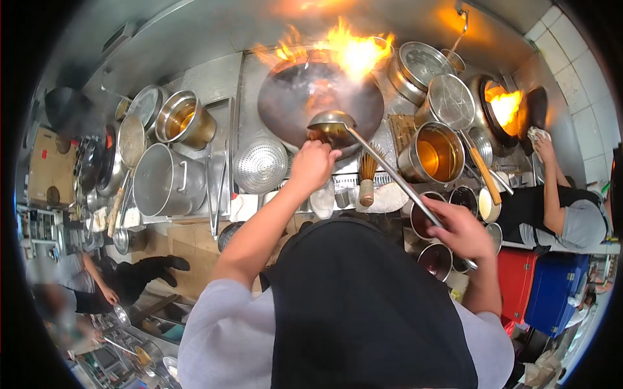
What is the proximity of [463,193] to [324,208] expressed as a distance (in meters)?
0.620

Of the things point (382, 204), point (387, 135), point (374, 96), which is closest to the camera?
point (374, 96)

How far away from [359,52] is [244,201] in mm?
761

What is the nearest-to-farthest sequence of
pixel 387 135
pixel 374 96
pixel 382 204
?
pixel 374 96, pixel 382 204, pixel 387 135

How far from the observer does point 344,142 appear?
0.661m

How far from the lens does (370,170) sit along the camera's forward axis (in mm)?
746

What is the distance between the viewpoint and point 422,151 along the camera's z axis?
2.538 feet

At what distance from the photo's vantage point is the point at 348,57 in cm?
67.0

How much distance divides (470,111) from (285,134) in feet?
2.602

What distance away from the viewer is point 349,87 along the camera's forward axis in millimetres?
691

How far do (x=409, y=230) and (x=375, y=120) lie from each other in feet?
1.522

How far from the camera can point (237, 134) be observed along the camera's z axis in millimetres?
841

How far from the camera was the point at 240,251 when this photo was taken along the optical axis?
0.361 meters

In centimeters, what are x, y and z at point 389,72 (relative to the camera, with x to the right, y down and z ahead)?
(35.5, -62.7, 86.8)

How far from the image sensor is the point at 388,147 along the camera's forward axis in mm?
853

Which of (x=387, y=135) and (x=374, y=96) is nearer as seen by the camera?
(x=374, y=96)

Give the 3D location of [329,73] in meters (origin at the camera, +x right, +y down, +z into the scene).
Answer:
(0.032, -0.485, 0.716)

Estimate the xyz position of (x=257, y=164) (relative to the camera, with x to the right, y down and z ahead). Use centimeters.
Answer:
(-27.5, -11.9, 82.9)

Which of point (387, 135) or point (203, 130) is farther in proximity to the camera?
point (387, 135)

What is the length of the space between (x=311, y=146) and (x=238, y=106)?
23.80 inches

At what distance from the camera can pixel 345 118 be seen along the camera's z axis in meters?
0.550

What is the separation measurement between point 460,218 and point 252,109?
922mm
